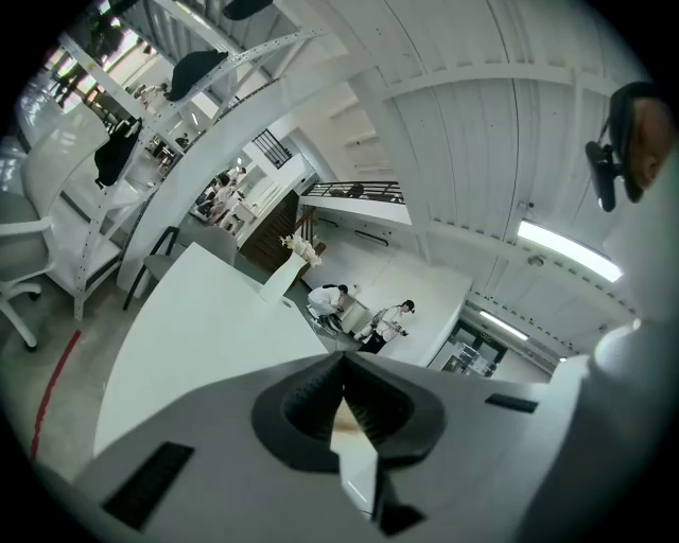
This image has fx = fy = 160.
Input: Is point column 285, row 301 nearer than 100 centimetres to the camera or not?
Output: yes
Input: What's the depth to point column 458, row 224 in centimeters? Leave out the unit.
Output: 201
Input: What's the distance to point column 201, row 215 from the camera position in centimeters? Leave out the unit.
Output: 252
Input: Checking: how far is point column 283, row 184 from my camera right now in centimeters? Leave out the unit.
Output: 289
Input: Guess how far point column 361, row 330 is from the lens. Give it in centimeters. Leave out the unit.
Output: 322
